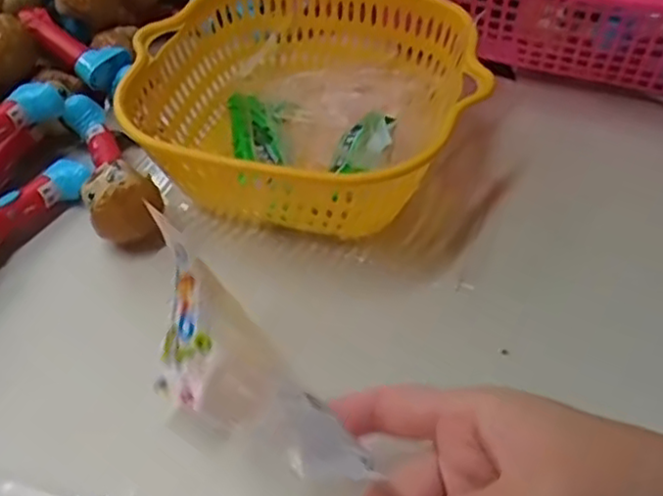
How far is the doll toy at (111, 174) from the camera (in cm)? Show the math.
Opposite edges: (78, 94), (139, 244)
Actual size: about 10.2 cm
Size in pixels = sqrt((139 - 78)^2 + (244 - 94)^2) = 162 px
Focal length: about 690 px
Depth = focal length * actual size / size in pixels = 690 * 10.2 / 162 = 43.4 cm
